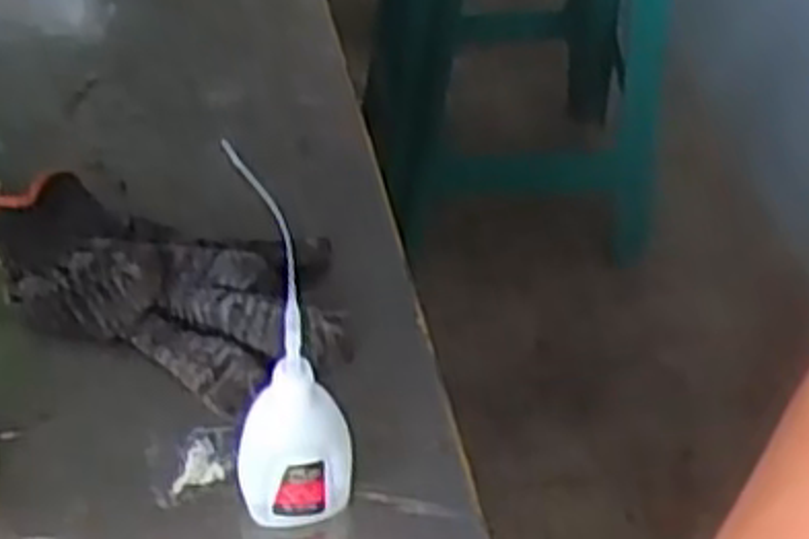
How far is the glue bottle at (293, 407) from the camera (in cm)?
45.6
